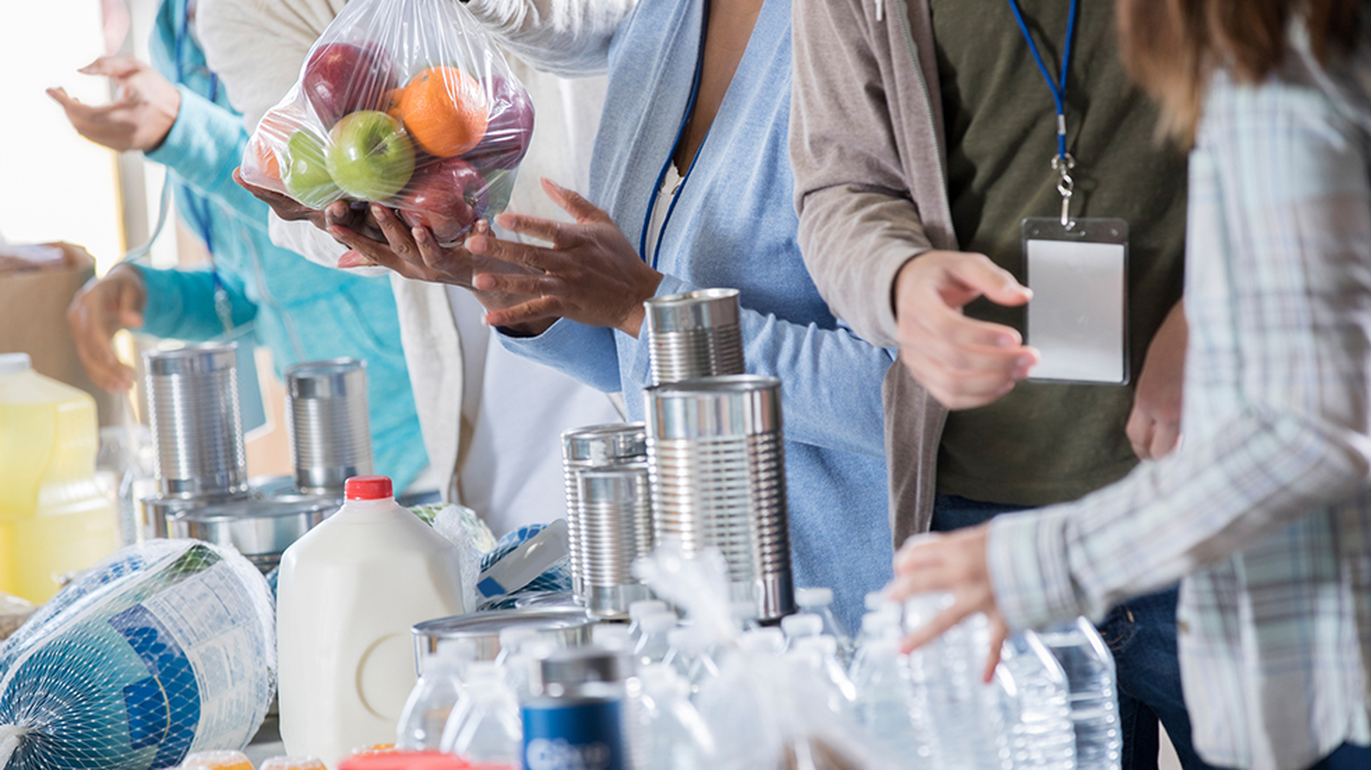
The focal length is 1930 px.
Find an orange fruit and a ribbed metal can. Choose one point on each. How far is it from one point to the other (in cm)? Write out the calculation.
Orange fruit: pixel (444, 111), depth: about 162.0 cm
Ribbed metal can: pixel (723, 481), depth: about 131.2 cm
Offset across the image: about 37.3 cm
Depth offset = 162.0 - 131.2 = 30.8 cm
Total distance = sqrt(offset across the image^2 + depth offset^2) = sqrt(37.3^2 + 30.8^2) = 48.4 cm
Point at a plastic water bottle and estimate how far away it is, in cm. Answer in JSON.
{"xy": [430, 703], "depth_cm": 133.2}
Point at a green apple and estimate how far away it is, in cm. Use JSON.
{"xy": [370, 155], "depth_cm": 162.0}
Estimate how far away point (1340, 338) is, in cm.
108.8
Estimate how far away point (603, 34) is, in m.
2.010
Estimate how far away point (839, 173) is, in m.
1.531
